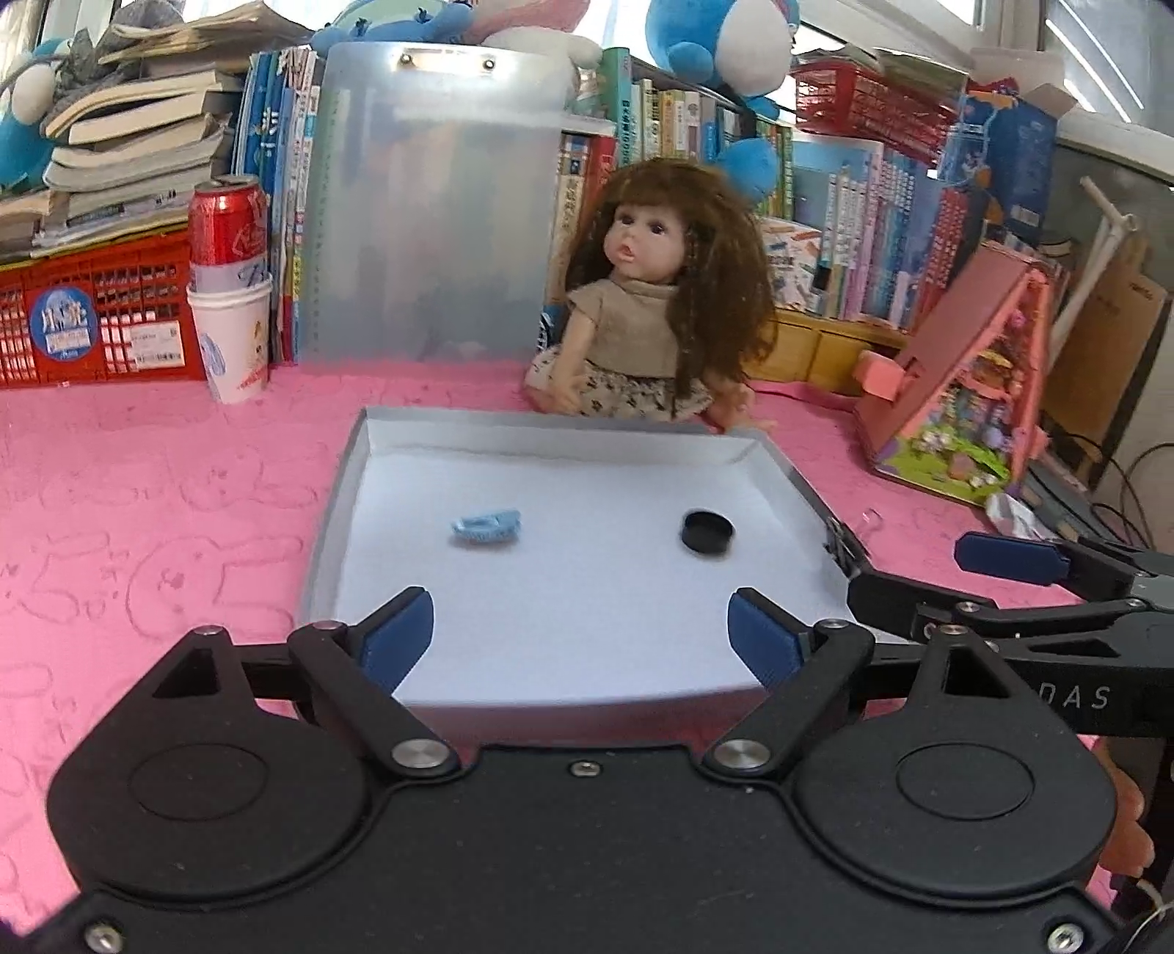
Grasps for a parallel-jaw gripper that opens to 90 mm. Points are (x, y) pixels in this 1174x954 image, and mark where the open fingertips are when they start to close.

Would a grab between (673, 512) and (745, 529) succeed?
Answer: No

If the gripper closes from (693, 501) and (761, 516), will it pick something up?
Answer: No

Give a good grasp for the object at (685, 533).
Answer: [[665, 523], [745, 553]]

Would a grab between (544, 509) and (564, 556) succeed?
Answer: No

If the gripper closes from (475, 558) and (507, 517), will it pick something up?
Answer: Yes

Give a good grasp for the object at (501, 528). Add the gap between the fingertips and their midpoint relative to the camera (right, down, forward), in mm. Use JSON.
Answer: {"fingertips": [[482, 510], [502, 567]], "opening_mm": 51, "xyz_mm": [-53, 42, 307]}

